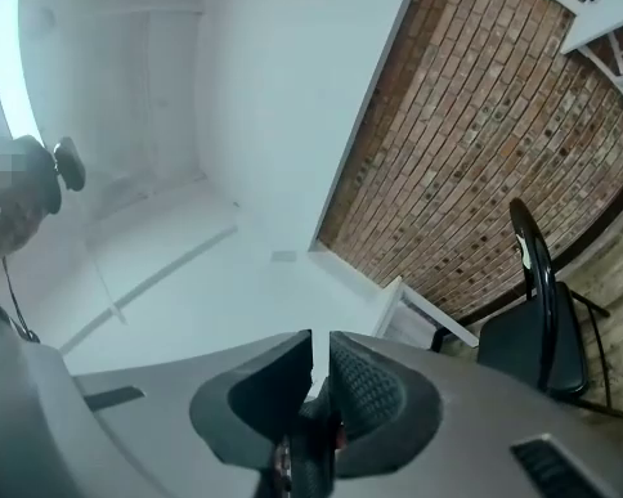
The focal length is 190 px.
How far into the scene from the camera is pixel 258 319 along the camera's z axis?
4.267 ft

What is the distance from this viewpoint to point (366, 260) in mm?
1488

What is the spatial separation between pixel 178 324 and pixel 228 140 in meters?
1.484

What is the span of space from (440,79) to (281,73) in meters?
0.843

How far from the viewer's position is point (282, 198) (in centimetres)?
144.8

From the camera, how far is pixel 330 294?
148.1 centimetres

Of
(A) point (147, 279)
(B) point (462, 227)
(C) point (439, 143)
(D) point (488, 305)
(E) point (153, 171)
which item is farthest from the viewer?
(E) point (153, 171)

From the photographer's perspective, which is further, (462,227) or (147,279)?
(147,279)

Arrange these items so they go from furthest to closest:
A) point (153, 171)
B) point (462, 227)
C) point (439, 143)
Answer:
point (153, 171) → point (462, 227) → point (439, 143)

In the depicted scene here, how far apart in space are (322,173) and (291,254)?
0.766 meters

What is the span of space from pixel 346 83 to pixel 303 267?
4.210 feet

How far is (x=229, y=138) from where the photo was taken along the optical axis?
143.0cm

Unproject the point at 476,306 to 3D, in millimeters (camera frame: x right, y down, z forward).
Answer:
(1135, 420, 1072)

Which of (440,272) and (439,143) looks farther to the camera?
(440,272)

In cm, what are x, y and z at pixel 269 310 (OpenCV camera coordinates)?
(-29.8, 44.1, 134.9)

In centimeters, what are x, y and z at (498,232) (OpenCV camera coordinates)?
(97.8, -7.3, 76.8)

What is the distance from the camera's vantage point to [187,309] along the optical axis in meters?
1.227

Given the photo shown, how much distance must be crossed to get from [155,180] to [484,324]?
8.885 feet

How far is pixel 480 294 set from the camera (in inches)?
39.75

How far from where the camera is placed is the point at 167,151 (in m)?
1.534

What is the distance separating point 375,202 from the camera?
3.806 feet

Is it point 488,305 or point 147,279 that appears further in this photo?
point 147,279

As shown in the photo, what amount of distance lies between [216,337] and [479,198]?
1.735m
